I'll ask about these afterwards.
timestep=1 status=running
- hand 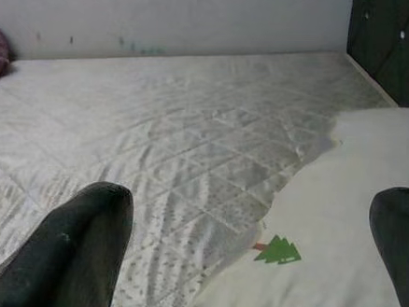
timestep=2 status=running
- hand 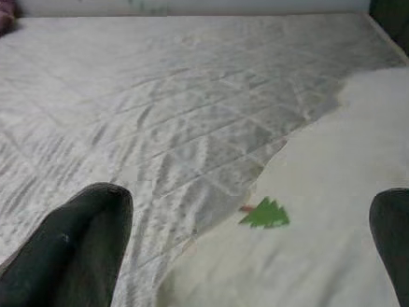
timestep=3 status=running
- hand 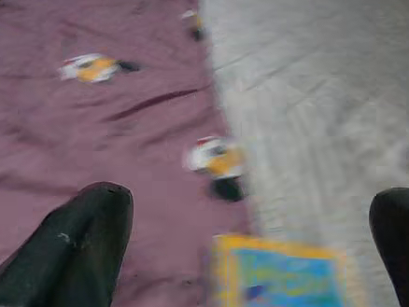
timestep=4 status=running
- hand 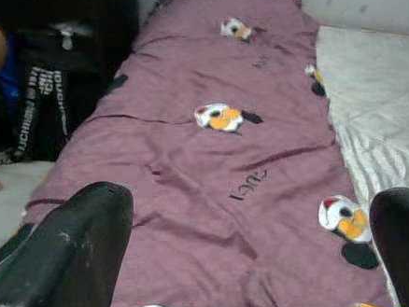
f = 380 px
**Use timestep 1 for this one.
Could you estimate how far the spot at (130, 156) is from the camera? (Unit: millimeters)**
837 millimetres

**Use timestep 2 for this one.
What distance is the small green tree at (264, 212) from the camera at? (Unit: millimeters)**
363 millimetres

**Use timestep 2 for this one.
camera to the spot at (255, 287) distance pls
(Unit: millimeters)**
312 millimetres

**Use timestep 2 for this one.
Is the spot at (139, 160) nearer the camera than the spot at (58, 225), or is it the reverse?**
The spot at (58, 225)

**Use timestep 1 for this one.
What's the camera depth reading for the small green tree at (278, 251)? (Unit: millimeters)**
392 millimetres

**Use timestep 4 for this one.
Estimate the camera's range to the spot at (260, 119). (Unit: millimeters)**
758 millimetres

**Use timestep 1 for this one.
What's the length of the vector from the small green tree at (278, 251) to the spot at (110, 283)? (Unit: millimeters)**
326 millimetres

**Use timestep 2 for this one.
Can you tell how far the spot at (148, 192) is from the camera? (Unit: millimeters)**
603 millimetres

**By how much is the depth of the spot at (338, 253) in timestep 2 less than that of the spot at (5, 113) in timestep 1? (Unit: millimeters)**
782 millimetres

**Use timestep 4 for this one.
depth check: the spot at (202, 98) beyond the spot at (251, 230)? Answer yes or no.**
Yes

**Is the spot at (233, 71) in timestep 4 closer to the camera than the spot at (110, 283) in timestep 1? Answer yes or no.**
No

